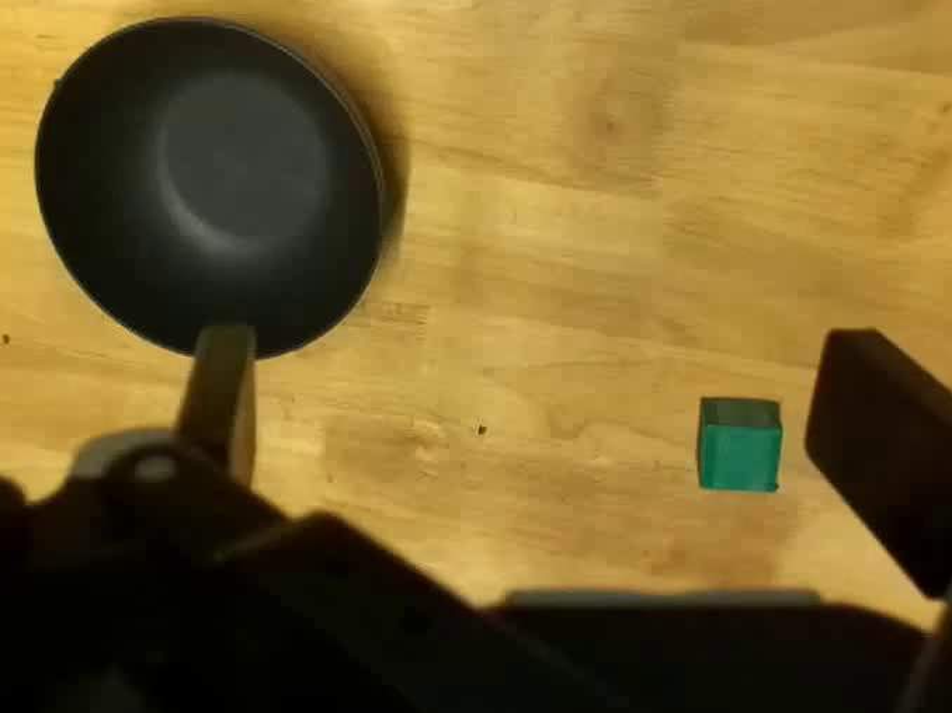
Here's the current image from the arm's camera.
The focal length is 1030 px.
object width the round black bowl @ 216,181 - 18 centimetres
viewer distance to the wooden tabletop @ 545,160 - 51 centimetres
